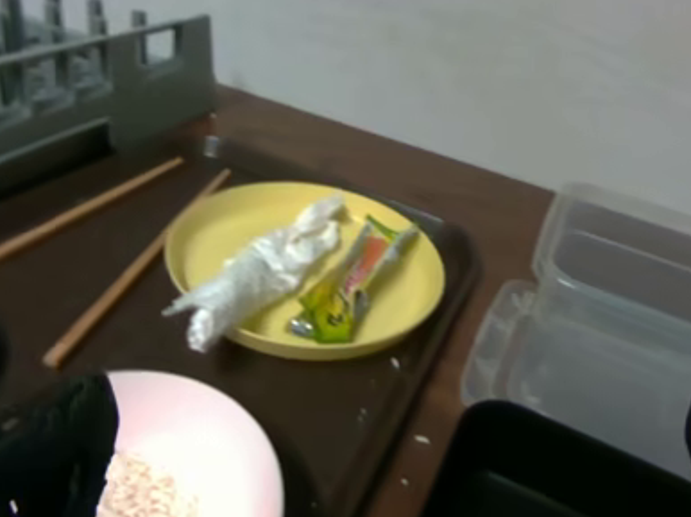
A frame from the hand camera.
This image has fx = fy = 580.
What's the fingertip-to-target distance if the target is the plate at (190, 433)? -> 18.9 cm
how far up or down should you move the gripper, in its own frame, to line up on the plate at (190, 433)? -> down: 12.1 cm
